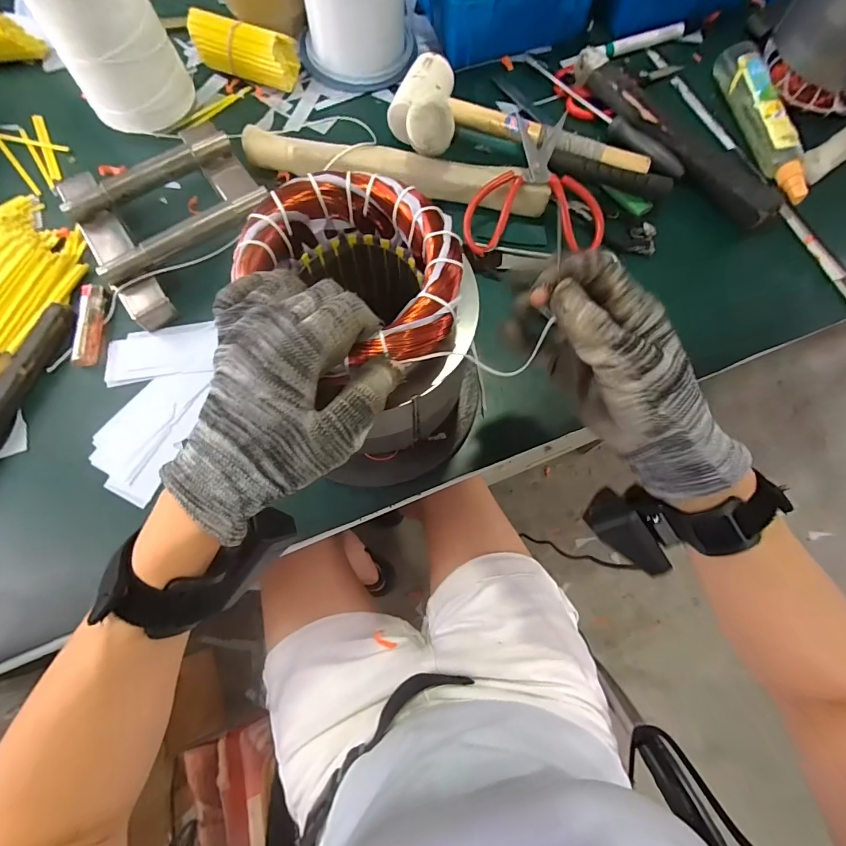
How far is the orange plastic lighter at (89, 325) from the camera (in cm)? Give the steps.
Opposite edges: (97, 284), (85, 367)
Actual size ≈ 8.3 cm
Apparent size = sqrt((97 - 85)^2 + (367 - 284)^2) = 84 px
Focal length ≈ 420 px
Depth = focal length * actual size / apparent size = 420 * 8.3 / 84 = 41.5 cm
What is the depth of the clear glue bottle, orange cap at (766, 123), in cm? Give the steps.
Opposite edges: (727, 47), (803, 199)
Actual size ≈ 19.4 cm
Apparent size = sqrt((803 - 727)^2 + (199 - 47)^2) = 170 px
Depth = focal length * actual size / apparent size = 420 * 19.4 / 170 = 47.9 cm
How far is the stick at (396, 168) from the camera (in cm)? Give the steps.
Opposite edges: (240, 142), (548, 199)
Actual size ≈ 33.7 cm
Apparent size = sqrt((548 - 240)^2 + (199 - 142)^2) = 313 px
Depth = focal length * actual size / apparent size = 420 * 33.7 / 313 = 45.2 cm
